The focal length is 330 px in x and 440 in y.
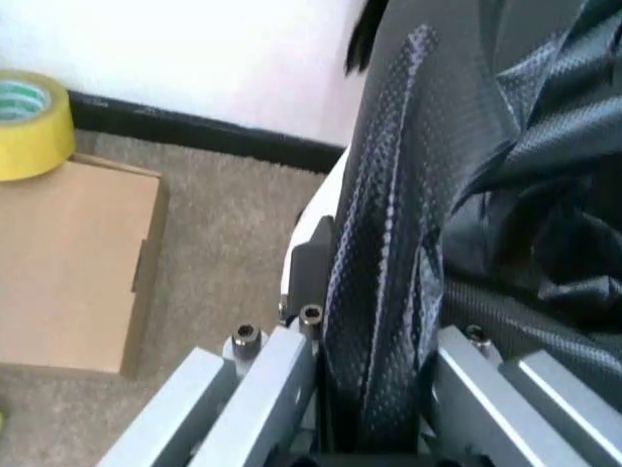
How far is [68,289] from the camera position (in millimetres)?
337

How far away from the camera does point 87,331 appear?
0.33m

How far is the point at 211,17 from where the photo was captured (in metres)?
0.34

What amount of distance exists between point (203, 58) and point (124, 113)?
0.14 m

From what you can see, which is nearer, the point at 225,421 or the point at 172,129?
the point at 225,421

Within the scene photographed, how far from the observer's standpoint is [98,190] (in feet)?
1.24

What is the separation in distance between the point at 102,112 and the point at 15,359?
24.9cm

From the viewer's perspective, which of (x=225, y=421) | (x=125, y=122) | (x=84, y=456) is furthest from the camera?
(x=125, y=122)

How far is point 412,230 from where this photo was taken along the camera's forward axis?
7.8 centimetres

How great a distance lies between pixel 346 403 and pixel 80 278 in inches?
14.39

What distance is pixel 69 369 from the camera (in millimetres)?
321

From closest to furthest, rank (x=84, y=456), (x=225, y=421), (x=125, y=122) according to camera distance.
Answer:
(x=225, y=421), (x=84, y=456), (x=125, y=122)

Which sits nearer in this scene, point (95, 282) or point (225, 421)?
point (225, 421)

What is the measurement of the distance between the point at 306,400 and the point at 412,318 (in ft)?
0.10

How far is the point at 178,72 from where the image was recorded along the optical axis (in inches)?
15.45

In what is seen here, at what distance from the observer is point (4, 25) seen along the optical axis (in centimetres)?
34.6

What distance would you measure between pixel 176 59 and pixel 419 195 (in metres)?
0.38

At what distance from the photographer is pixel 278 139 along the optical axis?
1.550 ft

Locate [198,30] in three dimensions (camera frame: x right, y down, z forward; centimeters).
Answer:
(-12.1, -16.4, 35.1)

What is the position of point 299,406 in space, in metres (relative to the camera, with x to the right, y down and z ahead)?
(-0.003, 0.033, 0.082)

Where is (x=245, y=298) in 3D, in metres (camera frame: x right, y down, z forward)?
(-0.088, 0.066, 0.443)

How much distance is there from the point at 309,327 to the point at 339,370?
1.6cm
